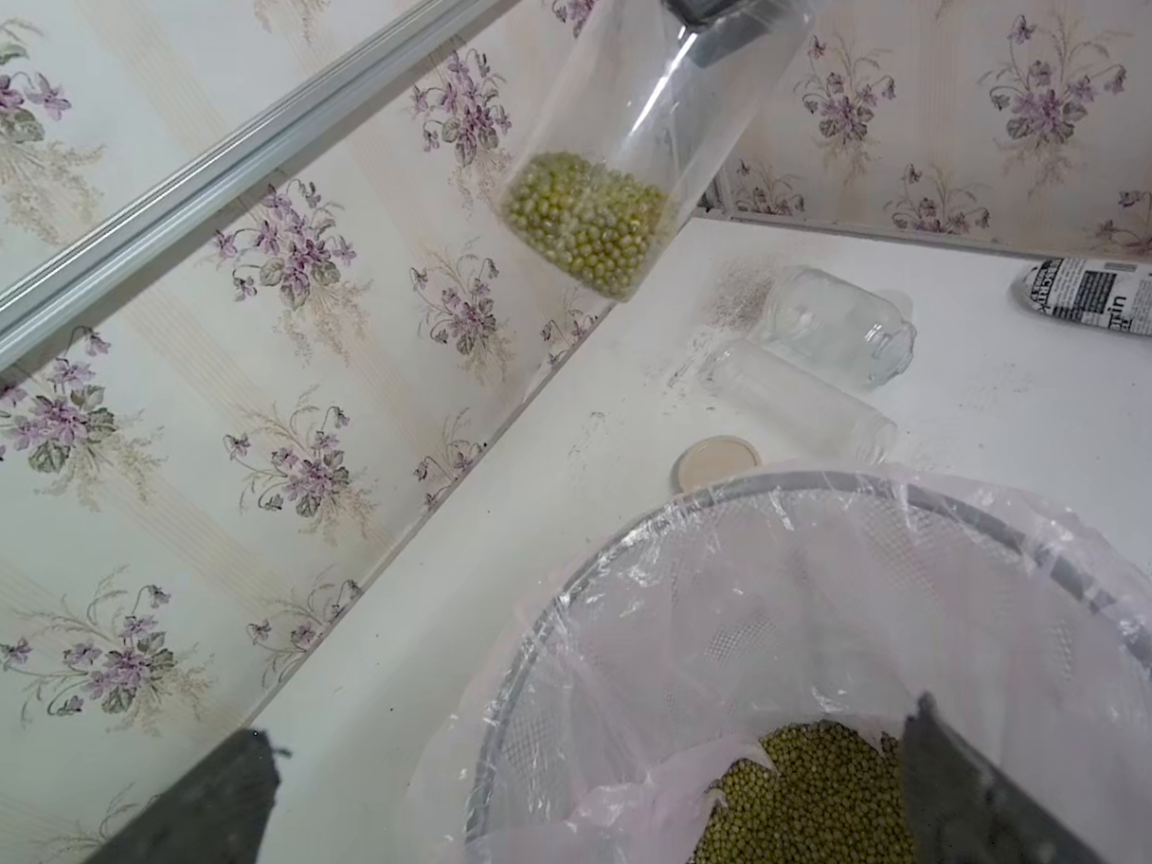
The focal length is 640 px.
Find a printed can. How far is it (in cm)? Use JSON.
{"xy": [1139, 303], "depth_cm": 55.9}
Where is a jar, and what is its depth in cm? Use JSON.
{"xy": [639, 128], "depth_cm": 21.1}
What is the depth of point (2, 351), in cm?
42.1
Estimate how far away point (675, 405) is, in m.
0.702
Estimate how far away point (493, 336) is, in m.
0.765
